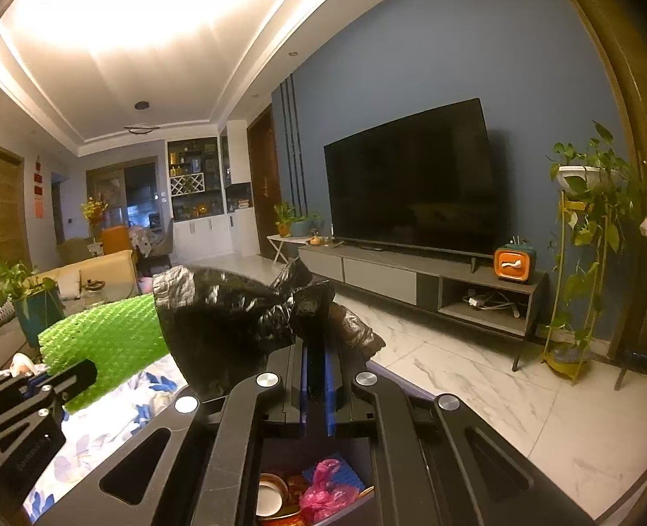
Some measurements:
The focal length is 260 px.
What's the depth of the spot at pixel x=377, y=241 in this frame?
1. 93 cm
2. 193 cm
2. 193 cm
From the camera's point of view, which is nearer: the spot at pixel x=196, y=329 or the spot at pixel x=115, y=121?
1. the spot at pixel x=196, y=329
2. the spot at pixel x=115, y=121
1. the spot at pixel x=196, y=329
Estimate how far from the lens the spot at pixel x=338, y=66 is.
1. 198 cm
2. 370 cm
1. 198 cm
